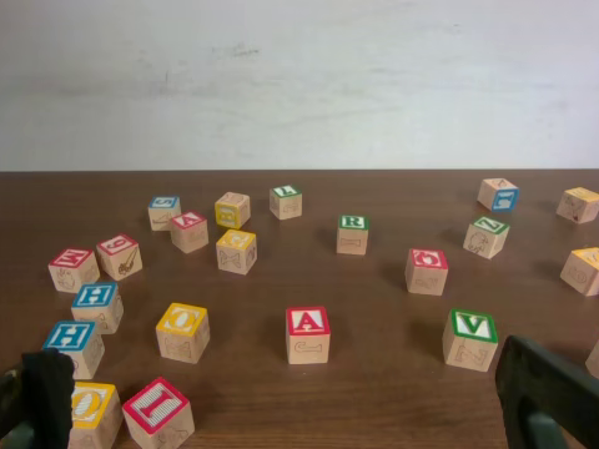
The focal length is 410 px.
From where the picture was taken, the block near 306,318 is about 305mm away.
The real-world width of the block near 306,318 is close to 32mm.
